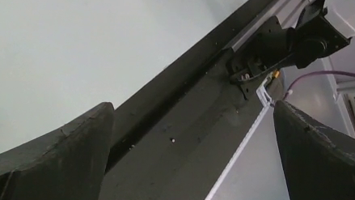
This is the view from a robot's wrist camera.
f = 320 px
**Under 0.3 m from my fingertips to the black strip located at <178, 141>?
A: No B: Yes**
B: Yes

